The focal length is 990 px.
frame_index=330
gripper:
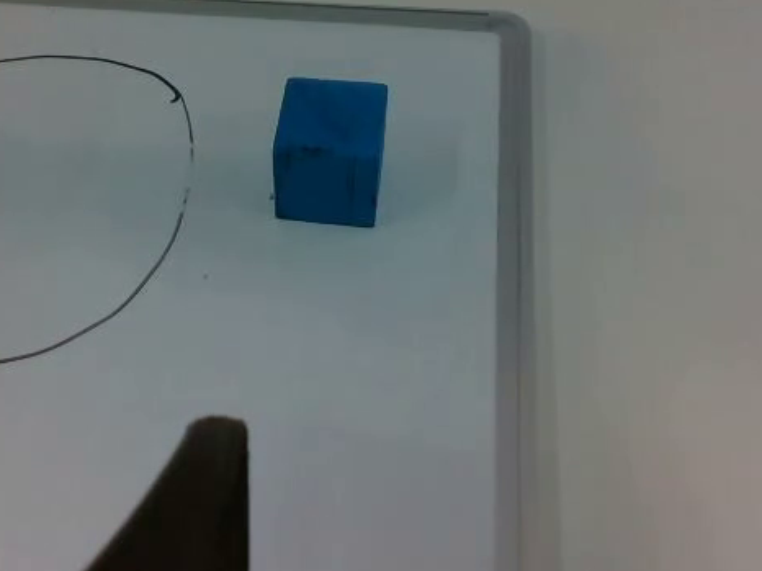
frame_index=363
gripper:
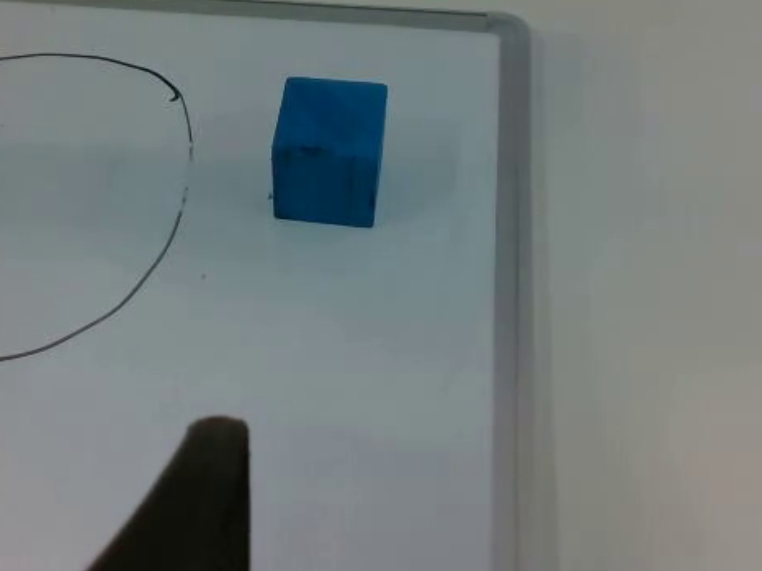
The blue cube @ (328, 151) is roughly 4.9 cm across.
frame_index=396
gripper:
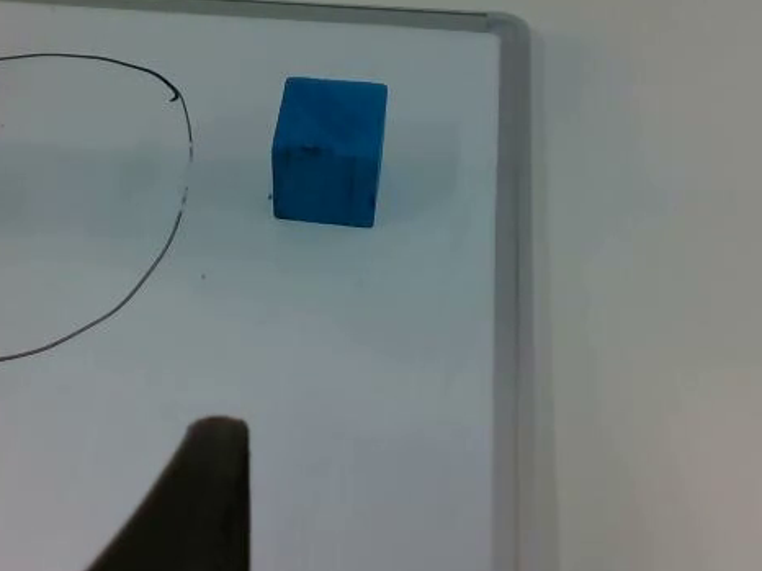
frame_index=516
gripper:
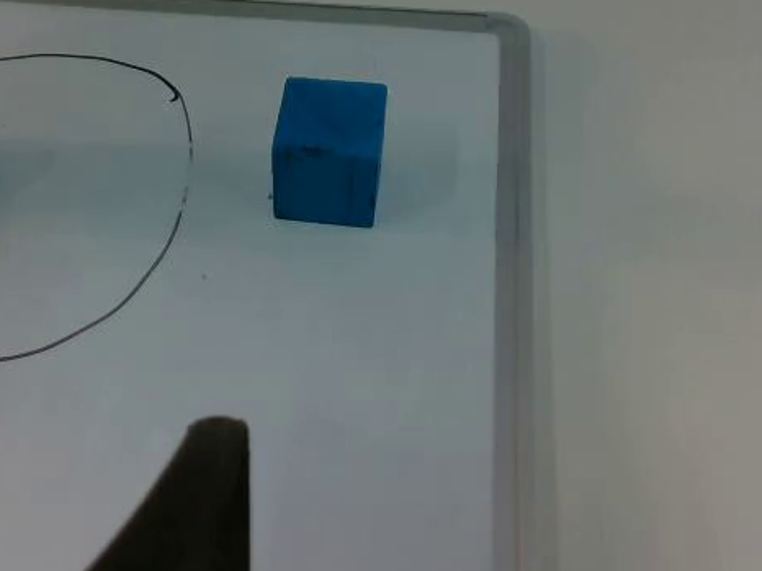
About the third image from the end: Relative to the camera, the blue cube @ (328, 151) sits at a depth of 44.1 cm.
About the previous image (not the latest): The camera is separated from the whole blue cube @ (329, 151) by 44.1 cm.
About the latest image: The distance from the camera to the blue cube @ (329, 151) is 44.1 cm.
